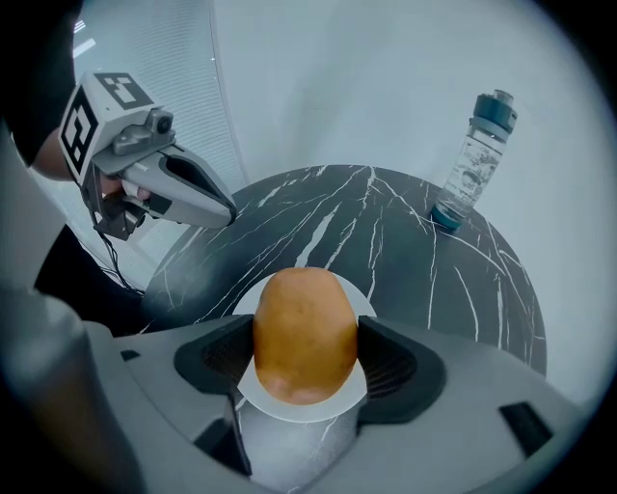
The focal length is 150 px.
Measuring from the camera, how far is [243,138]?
0.672 meters

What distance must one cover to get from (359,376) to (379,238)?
0.600ft

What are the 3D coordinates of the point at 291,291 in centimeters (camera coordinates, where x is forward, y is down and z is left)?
(7.9, 2.6, 0.9)

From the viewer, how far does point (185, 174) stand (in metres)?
0.117

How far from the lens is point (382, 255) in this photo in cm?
19.4

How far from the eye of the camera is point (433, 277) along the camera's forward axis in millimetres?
167

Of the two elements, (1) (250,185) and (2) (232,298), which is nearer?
(2) (232,298)

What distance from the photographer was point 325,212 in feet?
0.837

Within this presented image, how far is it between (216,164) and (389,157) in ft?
2.851

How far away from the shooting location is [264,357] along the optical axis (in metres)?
0.060

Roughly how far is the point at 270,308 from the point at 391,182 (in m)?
0.404

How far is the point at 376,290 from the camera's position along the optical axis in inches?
6.39

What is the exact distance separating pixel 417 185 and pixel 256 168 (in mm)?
824

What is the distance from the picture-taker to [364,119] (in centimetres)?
38.2

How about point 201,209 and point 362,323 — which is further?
point 201,209

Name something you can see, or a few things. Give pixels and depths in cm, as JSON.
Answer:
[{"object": "orange fruit", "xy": [303, 334], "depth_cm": 6.1}]

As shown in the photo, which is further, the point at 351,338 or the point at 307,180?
the point at 307,180

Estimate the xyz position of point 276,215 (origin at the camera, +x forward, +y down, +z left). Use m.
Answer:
(0.257, -0.053, 0.058)
